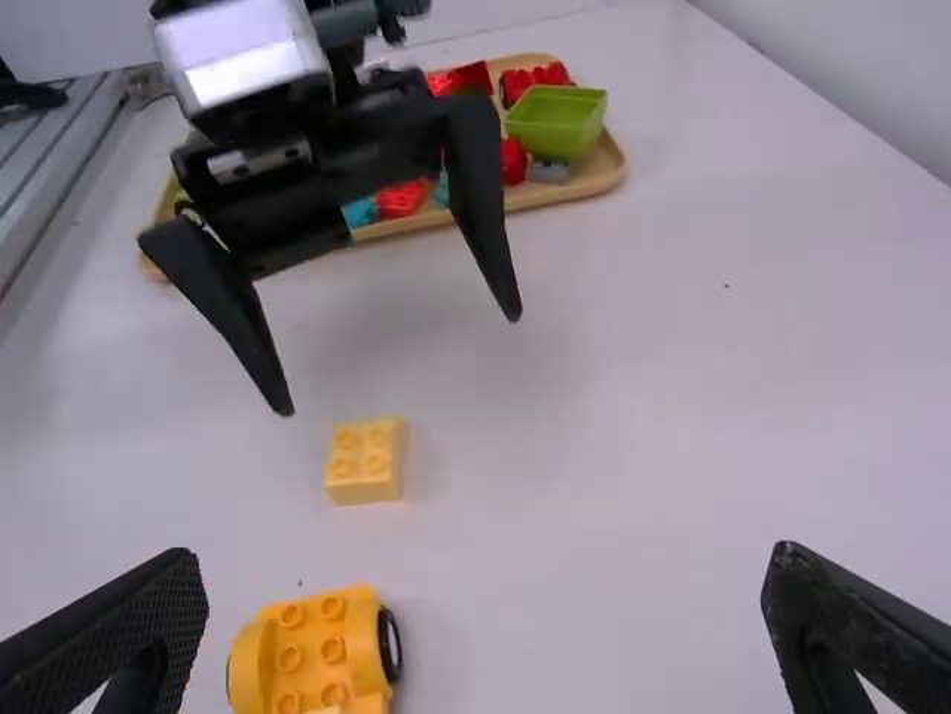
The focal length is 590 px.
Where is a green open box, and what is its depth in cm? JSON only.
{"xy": [557, 122], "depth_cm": 45.7}
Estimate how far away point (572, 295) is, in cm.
36.4
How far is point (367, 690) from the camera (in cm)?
20.6
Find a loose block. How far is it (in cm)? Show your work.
Position in the image: (367, 460)
Edge pixels: (366, 421), (366, 503)
Size in pixels = 503 - 421 = 82 px
Physical size: about 4.0 cm
Distance from the camera = focal length * physical size / size in pixels = 590 * 4.0 / 82 = 28.8 cm
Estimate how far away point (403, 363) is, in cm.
34.3
